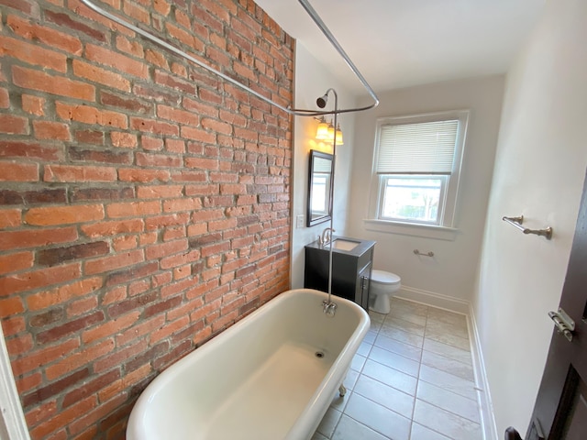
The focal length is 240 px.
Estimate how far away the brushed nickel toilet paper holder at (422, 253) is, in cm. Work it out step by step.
Edge pixels: (412, 251), (434, 255)
Physical size ~ 26.2 cm
Size in pixels = sqrt((434 - 412)**2 + (255 - 251)**2) = 22 px
Depth = focal length * physical size / size in pixels = 240 * 26.2 / 22 = 285.8 cm
